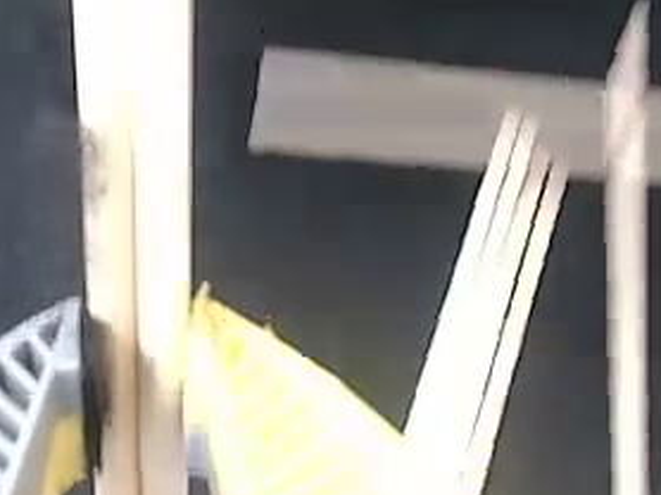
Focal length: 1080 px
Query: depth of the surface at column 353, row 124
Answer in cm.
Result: ~39.5 centimeters.
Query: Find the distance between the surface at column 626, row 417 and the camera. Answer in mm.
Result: ~345 millimeters.
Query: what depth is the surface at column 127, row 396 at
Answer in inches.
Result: ~5.0 inches.
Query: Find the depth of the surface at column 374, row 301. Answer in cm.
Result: ~36.2 centimeters.
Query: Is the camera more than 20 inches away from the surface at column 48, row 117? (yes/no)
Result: No.
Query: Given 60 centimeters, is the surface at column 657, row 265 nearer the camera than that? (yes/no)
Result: Yes.
